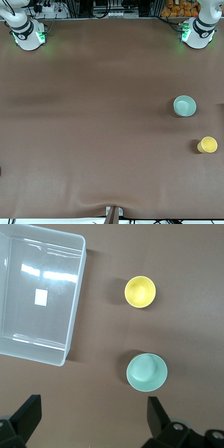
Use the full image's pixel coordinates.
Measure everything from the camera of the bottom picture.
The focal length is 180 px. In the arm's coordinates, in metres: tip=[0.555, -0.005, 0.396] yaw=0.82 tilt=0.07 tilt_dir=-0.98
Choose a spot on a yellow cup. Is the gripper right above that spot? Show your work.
Yellow cup: at (140, 292)
Spot straight below the gripper: (104, 337)
Offset right in the image ≈ 0.107 m
Offset up in the image ≈ 0.133 m
Image right, in the arm's axes = (cos(yaw), sin(yaw)) = (cos(0.82), sin(0.82)) = (0.682, 0.731)
Image up, in the arm's axes = (-sin(yaw), cos(yaw)) = (-0.731, 0.682)
Move = offset right × image right + offset up × image up = 0.107 × (0.682, 0.731) + 0.133 × (-0.731, 0.682) = (-0.024, 0.169) m
Goal = tip + move = (0.555, -0.005) + (-0.024, 0.169) = (0.531, 0.164) m
Length of the move = √((-0.024)² + 0.169²) = 0.171 m
Lined up (within 0.02 m)? 0.171 ≥ 0.02, so no
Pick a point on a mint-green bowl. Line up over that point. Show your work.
Mint-green bowl: at (147, 372)
Spot straight below the gripper: (104, 337)
Offset right in the image ≈ 0.133 m
Offset up in the image ≈ -0.116 m
Image right, in the arm's axes = (cos(yaw), sin(yaw)) = (cos(0.82), sin(0.82)) = (0.682, 0.731)
Image up, in the arm's axes = (-sin(yaw), cos(yaw)) = (-0.731, 0.682)
Move = offset right × image right + offset up × image up = 0.133 × (0.682, 0.731) + (-0.116) × (-0.731, 0.682) = (0.176, 0.018) m
Goal = tip + move = (0.555, -0.005) + (0.176, 0.018) = (0.731, 0.013) m
Length of the move = √(0.176² + 0.018²) = 0.177 m
Lined up before the move (within 0.02 m)? 0.177 ≥ 0.02, so no
